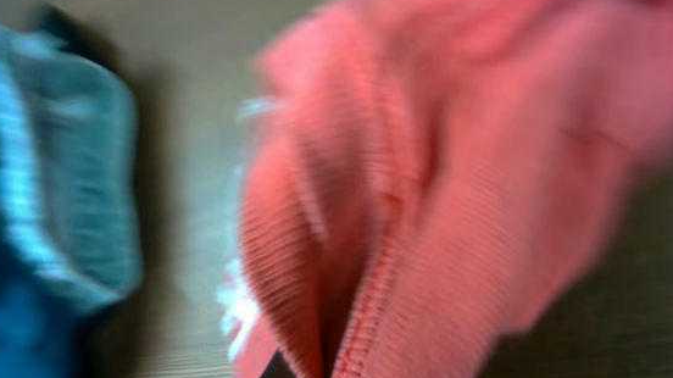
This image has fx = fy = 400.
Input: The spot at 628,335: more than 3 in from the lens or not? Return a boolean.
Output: true
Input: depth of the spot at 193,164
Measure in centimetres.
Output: 29.3 cm
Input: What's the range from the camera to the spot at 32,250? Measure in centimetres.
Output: 24.2 cm
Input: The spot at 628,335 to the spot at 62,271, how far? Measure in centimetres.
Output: 30.5 cm
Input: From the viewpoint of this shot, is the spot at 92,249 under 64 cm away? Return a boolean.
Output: true
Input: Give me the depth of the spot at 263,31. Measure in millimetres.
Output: 280 mm
